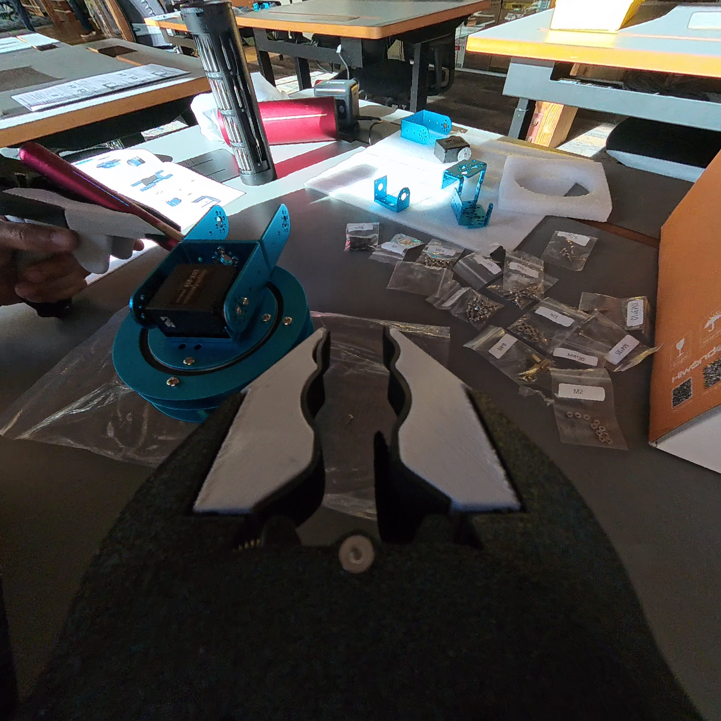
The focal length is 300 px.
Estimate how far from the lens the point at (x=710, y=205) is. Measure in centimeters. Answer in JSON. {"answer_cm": 24.9}
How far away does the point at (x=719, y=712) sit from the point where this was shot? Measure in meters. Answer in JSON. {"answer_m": 0.132}
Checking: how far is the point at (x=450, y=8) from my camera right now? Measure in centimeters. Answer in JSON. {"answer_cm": 132.3}
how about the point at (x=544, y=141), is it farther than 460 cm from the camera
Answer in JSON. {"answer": false}
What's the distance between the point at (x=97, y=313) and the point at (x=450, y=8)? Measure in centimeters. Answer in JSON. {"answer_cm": 192.1}
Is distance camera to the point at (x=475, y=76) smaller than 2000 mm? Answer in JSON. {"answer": false}
